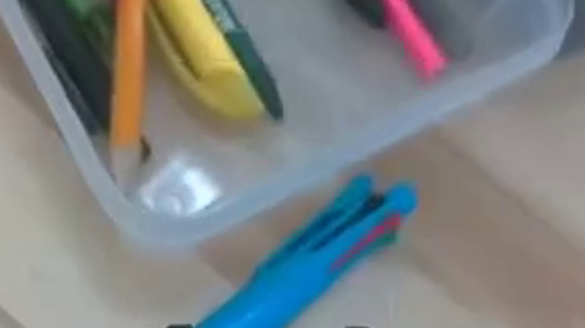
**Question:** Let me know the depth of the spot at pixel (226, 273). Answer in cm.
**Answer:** about 17.4 cm

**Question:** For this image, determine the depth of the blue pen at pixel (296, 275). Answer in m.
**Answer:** about 0.168 m

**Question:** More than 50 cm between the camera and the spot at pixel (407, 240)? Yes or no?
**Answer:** no

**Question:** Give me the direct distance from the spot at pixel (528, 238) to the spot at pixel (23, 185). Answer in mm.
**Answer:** about 143 mm

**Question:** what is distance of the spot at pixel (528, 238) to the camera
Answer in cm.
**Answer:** about 20.2 cm

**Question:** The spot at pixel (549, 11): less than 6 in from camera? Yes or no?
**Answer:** no

